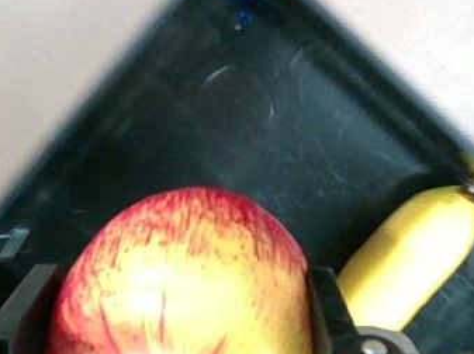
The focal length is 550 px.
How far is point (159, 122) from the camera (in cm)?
31.0
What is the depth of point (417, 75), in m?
0.29
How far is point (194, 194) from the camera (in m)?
0.15
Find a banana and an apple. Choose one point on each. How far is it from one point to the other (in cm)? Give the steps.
Banana: pixel (411, 256), depth ≈ 28.6 cm
Apple: pixel (179, 328), depth ≈ 12.0 cm
Difference across the image ≈ 11.5 cm
Depth difference = 28.6 - 12.0 = 16.6 cm
Straight-line distance = √(difference across the image² + depth difference²) = √(11.5² + 16.6²) = 20.2 cm
